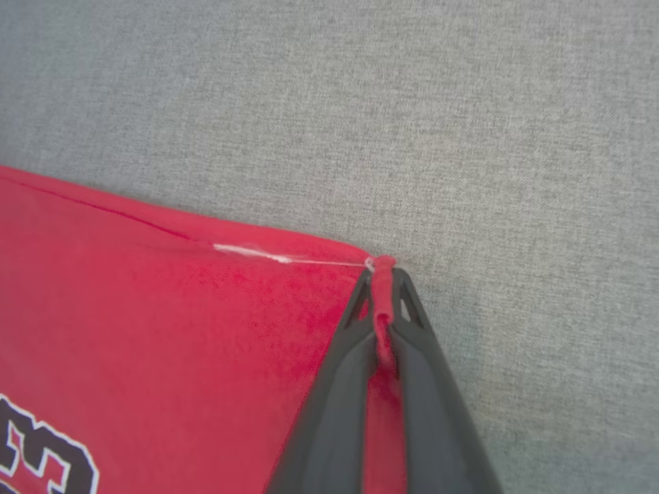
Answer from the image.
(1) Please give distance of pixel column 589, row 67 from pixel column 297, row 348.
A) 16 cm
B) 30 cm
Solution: A
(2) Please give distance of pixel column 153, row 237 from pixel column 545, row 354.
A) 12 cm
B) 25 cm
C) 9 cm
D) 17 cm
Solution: D
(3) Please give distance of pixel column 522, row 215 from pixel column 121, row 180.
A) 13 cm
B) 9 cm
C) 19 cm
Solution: C
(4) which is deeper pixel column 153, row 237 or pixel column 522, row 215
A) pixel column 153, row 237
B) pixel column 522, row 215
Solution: A
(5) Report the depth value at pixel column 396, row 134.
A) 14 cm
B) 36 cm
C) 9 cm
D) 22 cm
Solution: A
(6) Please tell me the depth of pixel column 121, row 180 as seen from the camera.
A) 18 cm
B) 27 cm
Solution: A
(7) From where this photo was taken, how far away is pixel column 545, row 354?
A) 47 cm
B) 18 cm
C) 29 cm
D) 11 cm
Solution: D
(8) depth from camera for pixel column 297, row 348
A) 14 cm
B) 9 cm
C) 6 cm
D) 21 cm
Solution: A
